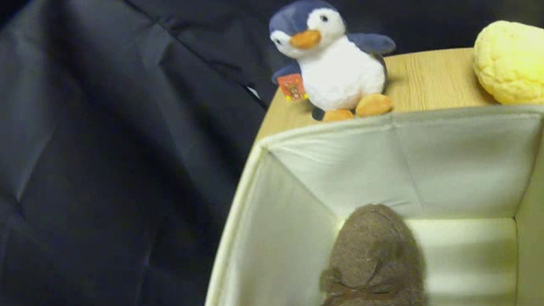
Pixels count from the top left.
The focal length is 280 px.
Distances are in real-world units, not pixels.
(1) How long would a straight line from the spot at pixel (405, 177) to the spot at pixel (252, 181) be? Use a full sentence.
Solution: The segment joining the spot at pixel (405, 177) and the spot at pixel (252, 181) has a length of 112 mm.
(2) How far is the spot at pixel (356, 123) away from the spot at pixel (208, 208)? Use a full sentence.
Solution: The spot at pixel (356, 123) and the spot at pixel (208, 208) sit about 764 mm from each other.
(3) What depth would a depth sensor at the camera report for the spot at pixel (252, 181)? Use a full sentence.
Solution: The estimated depth of the spot at pixel (252, 181) from the camera is 197 mm.
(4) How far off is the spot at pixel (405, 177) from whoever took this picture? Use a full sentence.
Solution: In camera coordinates, the spot at pixel (405, 177) has a depth of 190 mm.
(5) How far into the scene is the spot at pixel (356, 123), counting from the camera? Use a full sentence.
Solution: The spot at pixel (356, 123) appears at a camera distance of 166 mm.
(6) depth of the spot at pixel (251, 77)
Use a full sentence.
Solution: The spot at pixel (251, 77) appears at a camera distance of 869 mm.
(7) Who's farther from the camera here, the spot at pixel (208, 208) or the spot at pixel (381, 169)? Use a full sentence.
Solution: Comparing how far the spot at pixel (208, 208) and the spot at pixel (381, 169) are from the camera, the farther is the spot at pixel (208, 208).
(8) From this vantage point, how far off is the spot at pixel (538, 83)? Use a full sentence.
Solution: The range from the camera to the spot at pixel (538, 83) is 196 mm.
